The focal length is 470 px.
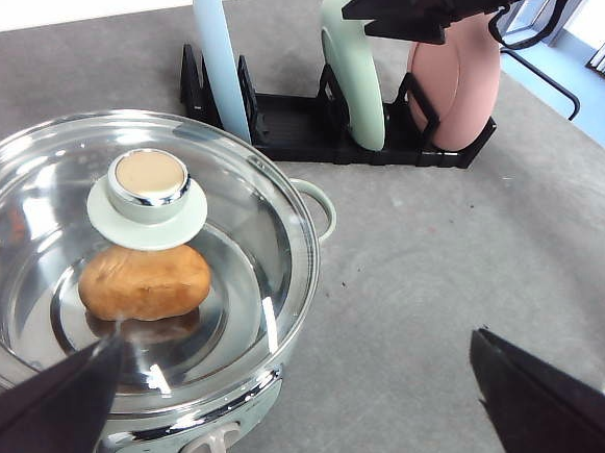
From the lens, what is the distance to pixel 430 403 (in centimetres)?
44.7

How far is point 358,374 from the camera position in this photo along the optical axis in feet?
1.466

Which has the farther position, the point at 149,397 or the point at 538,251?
the point at 538,251

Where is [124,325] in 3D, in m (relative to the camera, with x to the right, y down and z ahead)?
(-0.144, 0.080, 0.384)

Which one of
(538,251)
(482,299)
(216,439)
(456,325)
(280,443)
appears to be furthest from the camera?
(538,251)

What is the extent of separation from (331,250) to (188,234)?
265 millimetres

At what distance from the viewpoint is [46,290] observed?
1.239 ft

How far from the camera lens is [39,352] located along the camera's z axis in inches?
13.95

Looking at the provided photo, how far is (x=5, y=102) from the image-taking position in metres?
0.548

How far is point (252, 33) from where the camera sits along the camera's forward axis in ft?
2.577

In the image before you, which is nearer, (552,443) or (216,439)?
(552,443)

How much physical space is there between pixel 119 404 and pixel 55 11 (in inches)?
24.40

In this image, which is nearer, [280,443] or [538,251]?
[280,443]

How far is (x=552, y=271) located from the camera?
0.607 m

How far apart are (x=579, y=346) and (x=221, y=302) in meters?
0.412

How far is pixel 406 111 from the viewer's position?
0.698m

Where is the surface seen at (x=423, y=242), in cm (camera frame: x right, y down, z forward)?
(14.8, 1.9, 58.0)

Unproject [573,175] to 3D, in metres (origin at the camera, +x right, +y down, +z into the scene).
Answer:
(0.435, -0.082, 0.764)

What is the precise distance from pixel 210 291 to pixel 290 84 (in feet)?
1.343

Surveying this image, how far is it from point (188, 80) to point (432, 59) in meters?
0.312

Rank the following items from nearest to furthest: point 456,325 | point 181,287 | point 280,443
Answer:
point 181,287 → point 280,443 → point 456,325

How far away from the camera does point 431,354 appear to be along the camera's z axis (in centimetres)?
48.1

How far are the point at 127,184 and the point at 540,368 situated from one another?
238 mm
